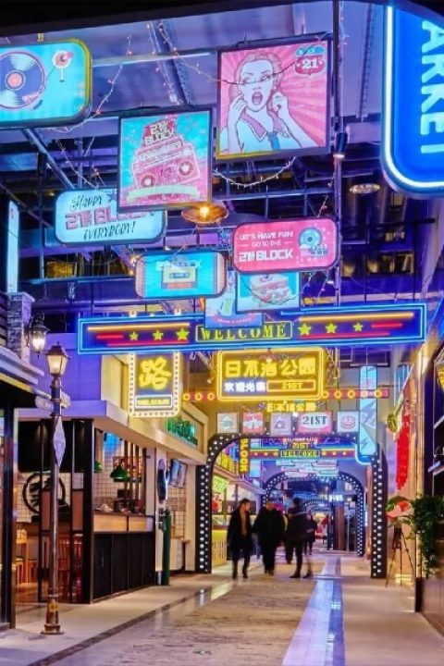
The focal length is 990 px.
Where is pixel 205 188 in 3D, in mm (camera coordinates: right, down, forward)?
(-135, -1209, 8258)

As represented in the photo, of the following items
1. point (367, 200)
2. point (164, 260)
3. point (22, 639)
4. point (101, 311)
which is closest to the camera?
point (22, 639)

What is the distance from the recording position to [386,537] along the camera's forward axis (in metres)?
22.4

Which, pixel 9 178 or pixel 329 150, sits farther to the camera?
pixel 9 178

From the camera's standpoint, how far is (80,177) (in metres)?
12.4

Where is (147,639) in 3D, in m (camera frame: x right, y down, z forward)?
(-0.83, 3.41, 11.00)

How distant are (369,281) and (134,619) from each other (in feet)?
30.5

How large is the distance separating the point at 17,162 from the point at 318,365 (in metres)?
6.88

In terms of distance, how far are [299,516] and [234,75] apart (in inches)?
673

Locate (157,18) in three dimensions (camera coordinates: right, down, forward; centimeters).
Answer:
(-30, -148, 466)

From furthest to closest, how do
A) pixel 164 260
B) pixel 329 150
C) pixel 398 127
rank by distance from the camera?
1. pixel 164 260
2. pixel 329 150
3. pixel 398 127

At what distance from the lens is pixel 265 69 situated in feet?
25.1

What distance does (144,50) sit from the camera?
1027cm

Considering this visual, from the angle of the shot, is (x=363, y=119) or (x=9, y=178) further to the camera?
(x=9, y=178)

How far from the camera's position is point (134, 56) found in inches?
340

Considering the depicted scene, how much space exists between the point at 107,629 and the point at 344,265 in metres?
11.0

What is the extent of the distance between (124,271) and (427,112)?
14081 mm

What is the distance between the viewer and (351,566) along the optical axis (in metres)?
30.7

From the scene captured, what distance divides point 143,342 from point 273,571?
11.5 metres

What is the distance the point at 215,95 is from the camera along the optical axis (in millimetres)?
11211

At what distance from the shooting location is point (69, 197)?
35.8 feet

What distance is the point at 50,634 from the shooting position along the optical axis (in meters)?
11.1

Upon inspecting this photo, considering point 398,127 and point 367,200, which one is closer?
point 398,127
